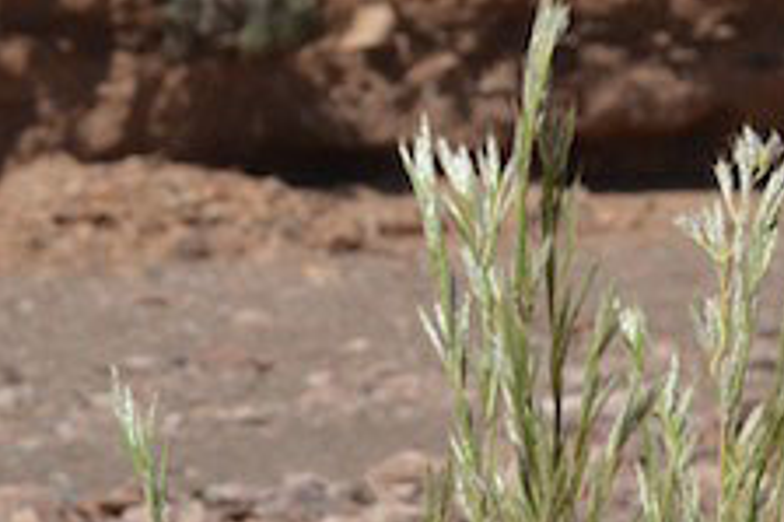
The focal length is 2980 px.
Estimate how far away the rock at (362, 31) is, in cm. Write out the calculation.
Opposite edges: (339, 32), (394, 32)
True span ≈ 18.9 cm
Span in the image = 394 - 339 = 55 px
Depth = focal length * true span / span in the image = 2980 * 18.9 / 55 = 1024.0 cm
